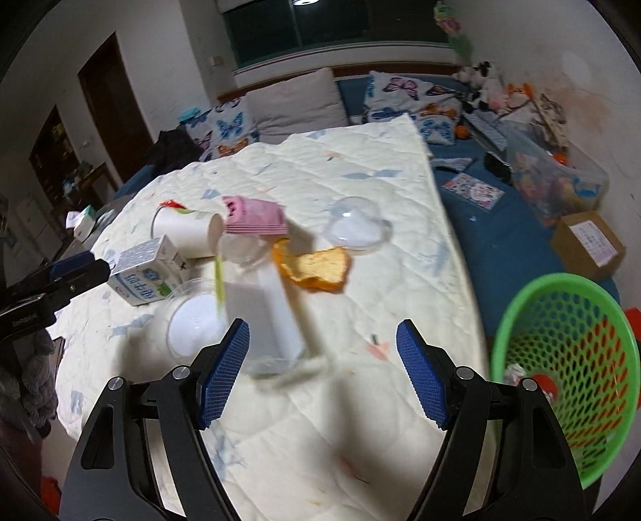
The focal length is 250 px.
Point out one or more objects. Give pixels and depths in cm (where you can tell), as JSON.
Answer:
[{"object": "orange peel", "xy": [317, 267], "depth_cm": 24.3}, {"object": "green basket", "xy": [568, 360]}, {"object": "blue sheet", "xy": [500, 223], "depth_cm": 63.2}, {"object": "clear storage bin", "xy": [557, 180]}, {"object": "dark doorway", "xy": [109, 103]}, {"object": "cardboard box", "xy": [588, 243]}]

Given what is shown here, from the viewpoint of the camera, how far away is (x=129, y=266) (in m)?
0.214

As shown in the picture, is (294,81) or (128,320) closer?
(128,320)

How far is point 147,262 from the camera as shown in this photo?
0.695 ft

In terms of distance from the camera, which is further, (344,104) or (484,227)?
(344,104)

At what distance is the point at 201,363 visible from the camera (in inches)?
3.01

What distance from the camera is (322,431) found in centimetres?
14.1

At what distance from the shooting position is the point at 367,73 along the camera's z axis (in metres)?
1.385

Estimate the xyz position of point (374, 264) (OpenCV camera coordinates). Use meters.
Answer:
(0.050, 0.005, 0.234)

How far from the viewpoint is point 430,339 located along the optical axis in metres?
0.171

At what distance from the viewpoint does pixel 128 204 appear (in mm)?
559

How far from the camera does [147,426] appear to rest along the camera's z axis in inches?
5.76

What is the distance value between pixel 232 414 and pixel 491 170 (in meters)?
1.154

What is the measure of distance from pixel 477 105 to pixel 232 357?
1587 mm

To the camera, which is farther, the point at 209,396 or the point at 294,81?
the point at 294,81

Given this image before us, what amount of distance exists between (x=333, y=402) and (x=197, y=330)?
15.1cm

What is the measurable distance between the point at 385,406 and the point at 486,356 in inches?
3.56

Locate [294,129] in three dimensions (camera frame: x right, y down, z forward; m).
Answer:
(-0.173, -0.799, 1.378)
